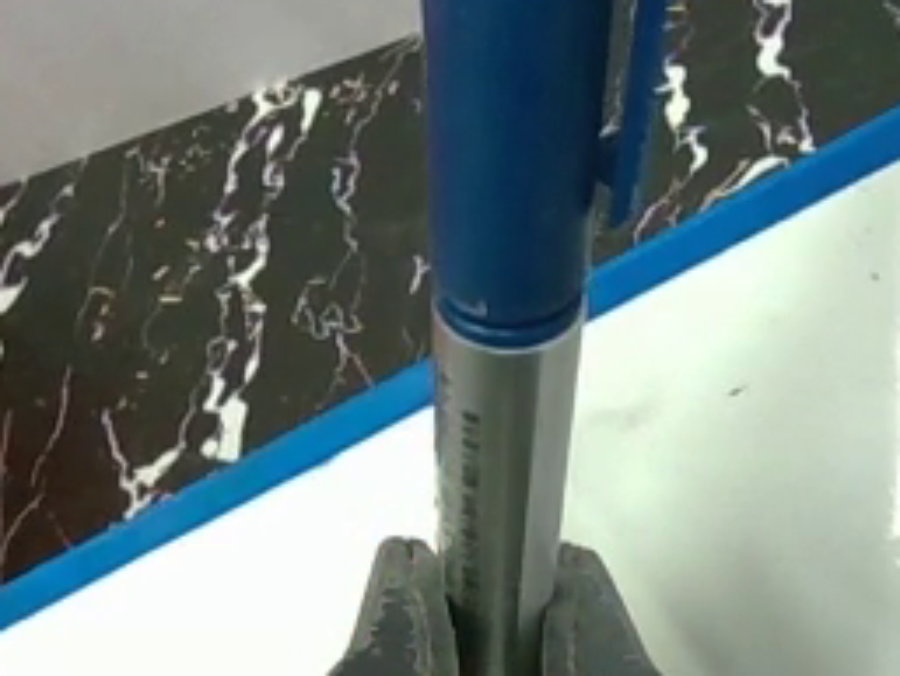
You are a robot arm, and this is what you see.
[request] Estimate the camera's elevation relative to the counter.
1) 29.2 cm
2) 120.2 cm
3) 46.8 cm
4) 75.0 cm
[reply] 1)
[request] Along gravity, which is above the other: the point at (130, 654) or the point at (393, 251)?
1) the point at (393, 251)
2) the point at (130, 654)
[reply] 2)
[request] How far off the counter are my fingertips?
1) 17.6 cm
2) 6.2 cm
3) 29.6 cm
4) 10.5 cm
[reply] 1)
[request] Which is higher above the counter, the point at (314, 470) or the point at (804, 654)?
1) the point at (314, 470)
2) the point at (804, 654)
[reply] 1)
